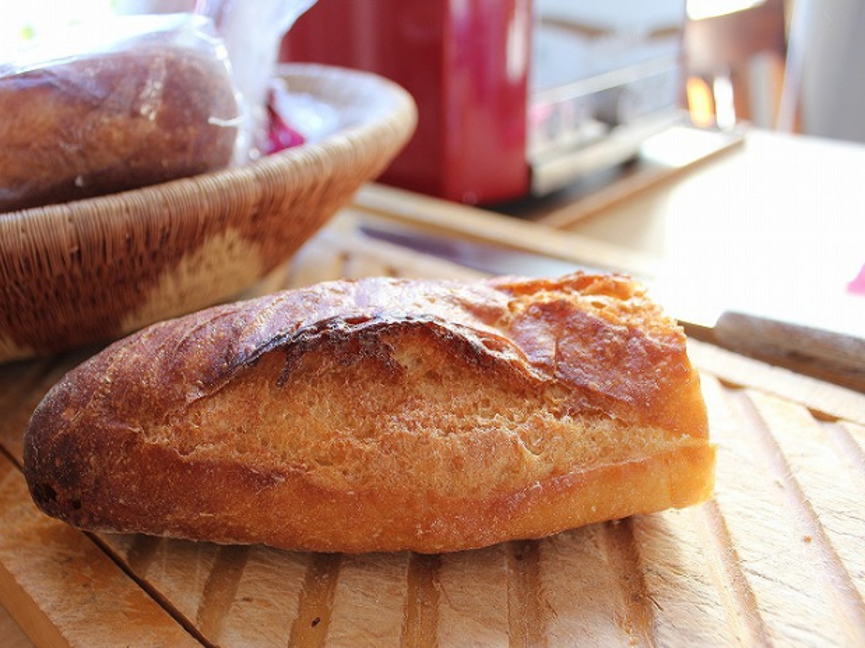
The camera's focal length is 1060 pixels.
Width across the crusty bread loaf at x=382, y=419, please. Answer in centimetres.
Best guess: 7.2 cm.
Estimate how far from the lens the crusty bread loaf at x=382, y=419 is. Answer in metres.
Its depth is about 0.281 m.
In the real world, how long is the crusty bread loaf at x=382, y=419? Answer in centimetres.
About 18.0 cm.
